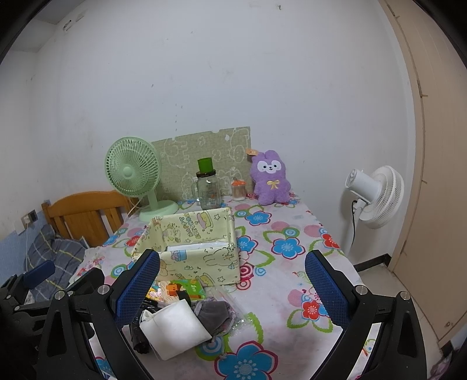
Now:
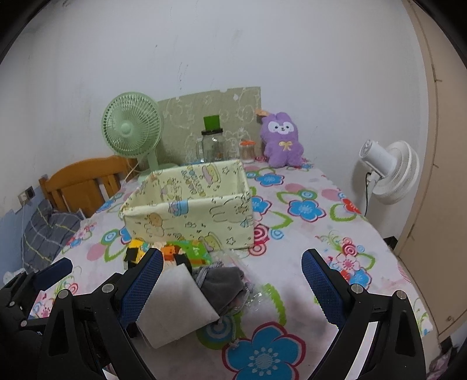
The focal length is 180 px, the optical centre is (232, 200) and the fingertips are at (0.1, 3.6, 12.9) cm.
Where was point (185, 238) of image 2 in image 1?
[184, 278]
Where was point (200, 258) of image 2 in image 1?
[197, 293]
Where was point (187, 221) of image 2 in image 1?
[186, 265]
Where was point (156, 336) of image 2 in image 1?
[165, 351]
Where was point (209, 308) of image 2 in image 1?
[203, 330]
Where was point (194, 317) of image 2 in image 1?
[193, 337]
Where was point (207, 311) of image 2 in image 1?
[202, 332]
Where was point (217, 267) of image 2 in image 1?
[209, 300]
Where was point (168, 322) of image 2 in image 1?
[174, 341]
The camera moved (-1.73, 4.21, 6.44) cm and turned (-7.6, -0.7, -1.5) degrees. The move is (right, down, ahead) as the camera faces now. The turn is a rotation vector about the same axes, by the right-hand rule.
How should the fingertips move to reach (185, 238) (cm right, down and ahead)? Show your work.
Match in image 1: (184, 278)
Lens distortion: too large to triangulate
Depth ≈ 25.8 cm
Right of the camera ≈ -7.0 cm
Down from the camera ≈ 5.8 cm
Offset = (right, down, depth) - fingertips = (-7.0, 5.8, 25.8) - (0.1, 3.6, 12.9) = (-7.1, 2.2, 12.9) cm
Between the fingers? no
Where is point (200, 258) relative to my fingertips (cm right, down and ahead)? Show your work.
Match in image 1: (197, 293)
Lens distortion: too large to triangulate
Depth ≈ 22.0 cm
Right of the camera ≈ -4.0 cm
Down from the camera ≈ 7.4 cm
Offset = (right, down, depth) - fingertips = (-4.0, 7.4, 22.0) - (0.1, 3.6, 12.9) = (-4.1, 3.8, 9.1) cm
Between the fingers? no
